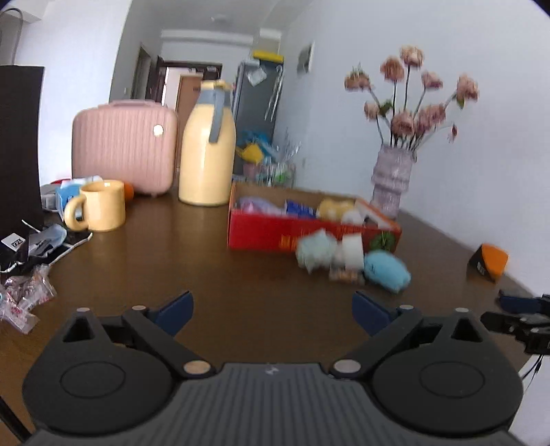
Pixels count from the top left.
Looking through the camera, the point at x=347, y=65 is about 1.44 metres away.
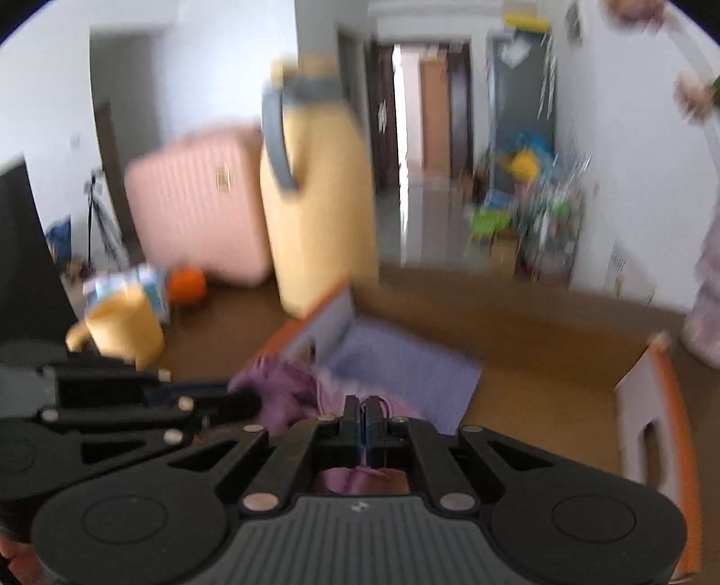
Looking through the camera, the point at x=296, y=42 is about 1.89 metres away.
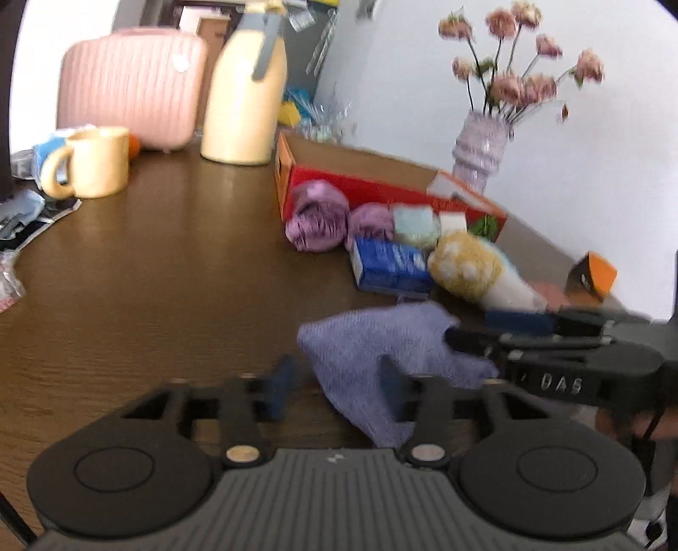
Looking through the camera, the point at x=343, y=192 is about 0.36 metres away.
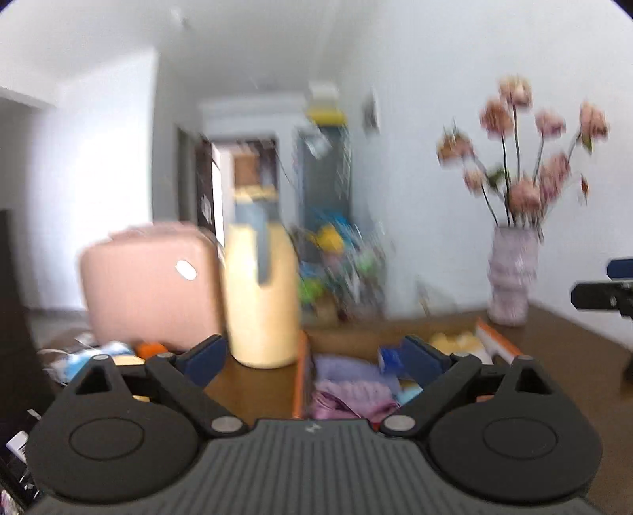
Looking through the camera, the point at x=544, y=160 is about 0.64 metres away.
